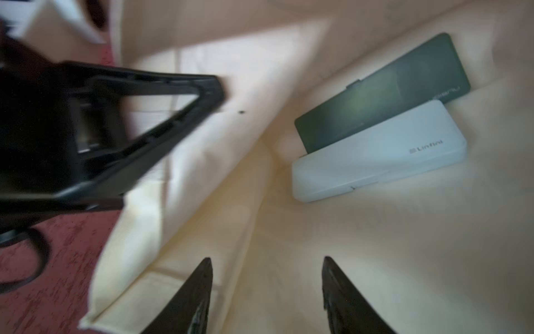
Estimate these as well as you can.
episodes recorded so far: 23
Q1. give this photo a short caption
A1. two slim cases on cream-coloured material

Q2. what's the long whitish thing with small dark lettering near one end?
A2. it looks like a slim, pale case with rounded corners.

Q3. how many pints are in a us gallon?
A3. 8 pints

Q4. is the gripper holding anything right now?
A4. no, nothing between its fingers

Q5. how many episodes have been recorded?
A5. 23 episodes have been recorded so far.

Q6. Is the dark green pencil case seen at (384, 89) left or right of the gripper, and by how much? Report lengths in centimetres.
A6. 15.3 centimeters to the right.

